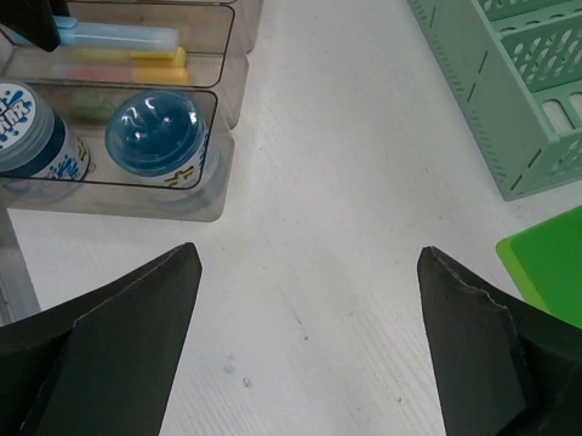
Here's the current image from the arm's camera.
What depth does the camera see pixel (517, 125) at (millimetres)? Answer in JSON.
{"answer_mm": 296}
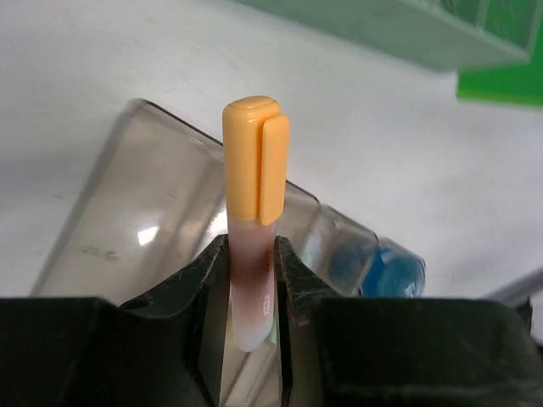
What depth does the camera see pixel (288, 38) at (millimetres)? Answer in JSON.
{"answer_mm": 293}
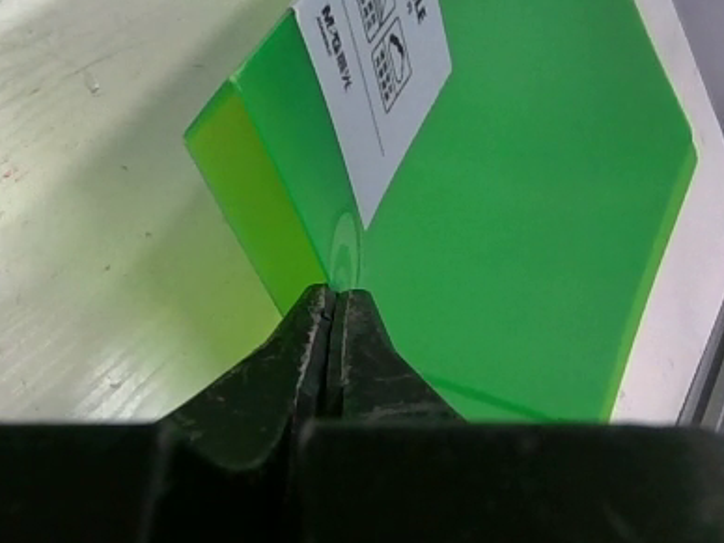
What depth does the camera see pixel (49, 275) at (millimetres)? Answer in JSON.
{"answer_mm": 168}
